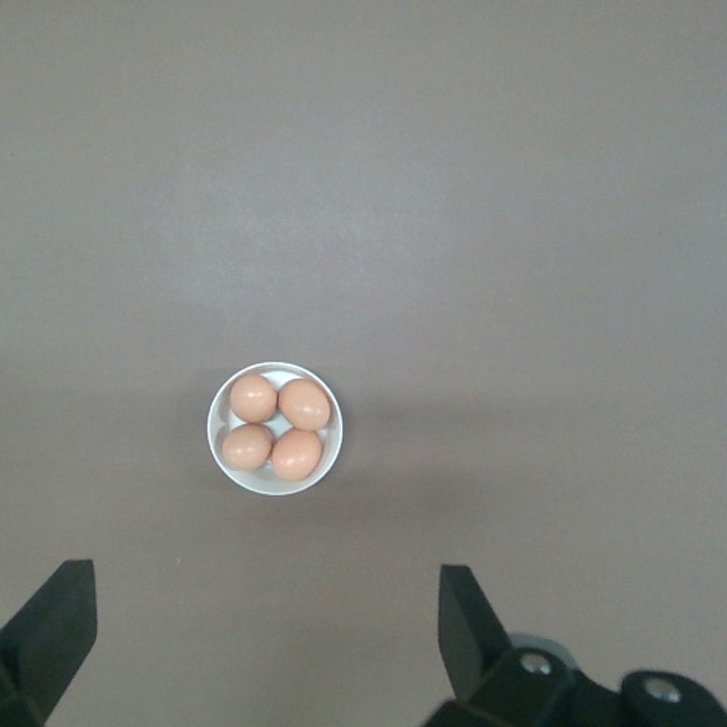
Let's figure out how wide the white bowl is. I need it in m. Digits only.
0.120
I need the width of the orange-brown egg @ 249,443. I need it in m. Digits only.
0.042
